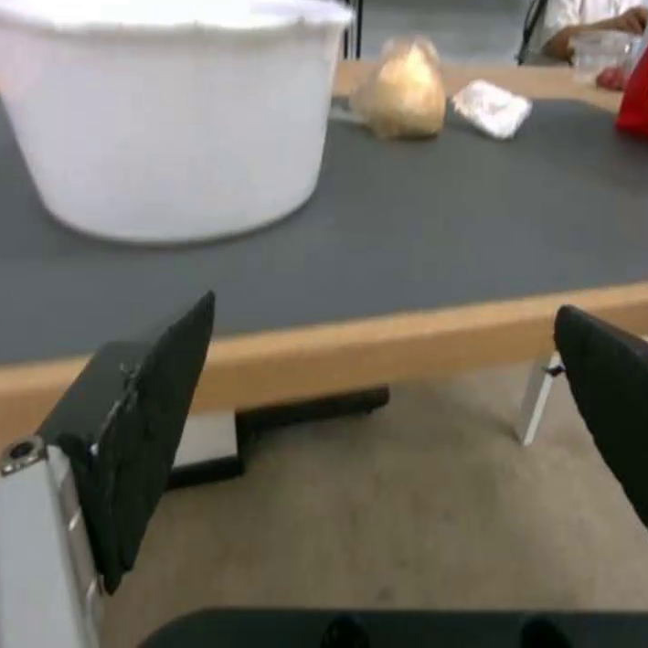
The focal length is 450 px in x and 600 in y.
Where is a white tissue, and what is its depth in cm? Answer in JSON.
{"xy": [491, 107], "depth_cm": 46.1}
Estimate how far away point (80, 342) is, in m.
0.192
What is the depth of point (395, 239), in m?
0.282
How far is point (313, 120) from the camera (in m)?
0.271
